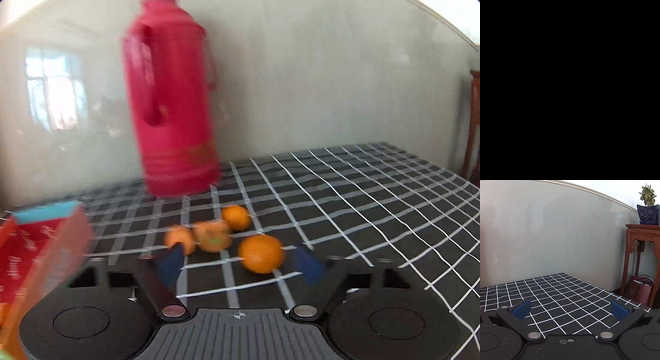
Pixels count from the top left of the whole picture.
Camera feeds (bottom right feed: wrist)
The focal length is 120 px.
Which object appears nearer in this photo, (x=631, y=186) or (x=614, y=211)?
(x=614, y=211)

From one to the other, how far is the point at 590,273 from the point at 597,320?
57.0 centimetres

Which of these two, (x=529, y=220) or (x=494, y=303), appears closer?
(x=494, y=303)

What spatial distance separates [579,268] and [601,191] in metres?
0.615

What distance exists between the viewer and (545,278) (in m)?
0.612

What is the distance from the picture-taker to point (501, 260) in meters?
0.513

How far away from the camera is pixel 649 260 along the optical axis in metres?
1.011

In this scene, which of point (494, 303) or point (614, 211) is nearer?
point (494, 303)

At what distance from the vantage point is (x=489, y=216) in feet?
1.420

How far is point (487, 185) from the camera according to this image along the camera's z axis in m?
0.378

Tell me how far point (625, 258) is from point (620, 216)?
378 mm

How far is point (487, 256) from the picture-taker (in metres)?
0.469

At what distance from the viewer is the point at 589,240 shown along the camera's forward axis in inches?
30.85

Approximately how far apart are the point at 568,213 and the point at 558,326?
60.3 cm

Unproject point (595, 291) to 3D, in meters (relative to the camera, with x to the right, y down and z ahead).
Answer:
(0.095, 0.081, 0.452)

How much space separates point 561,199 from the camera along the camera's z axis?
614 millimetres

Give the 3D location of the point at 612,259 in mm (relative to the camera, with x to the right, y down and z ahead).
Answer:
(346, -83, 953)
